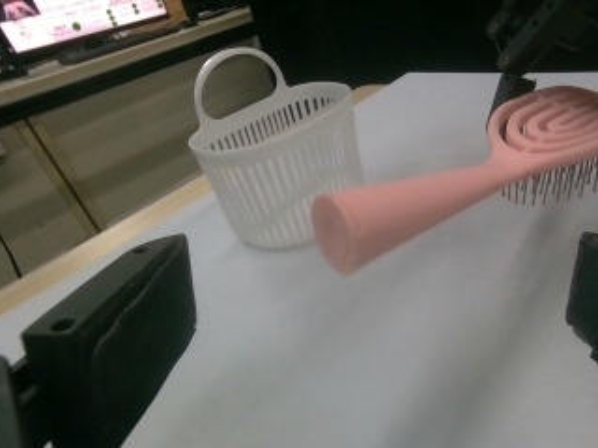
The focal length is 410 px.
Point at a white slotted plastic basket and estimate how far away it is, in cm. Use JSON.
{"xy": [275, 152], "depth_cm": 27.2}
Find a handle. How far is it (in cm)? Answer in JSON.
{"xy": [367, 219], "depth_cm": 14.3}
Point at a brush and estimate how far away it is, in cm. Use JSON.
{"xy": [565, 129], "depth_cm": 19.9}
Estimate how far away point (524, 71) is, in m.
0.233
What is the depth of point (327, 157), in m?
0.301
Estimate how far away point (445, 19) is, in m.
1.005
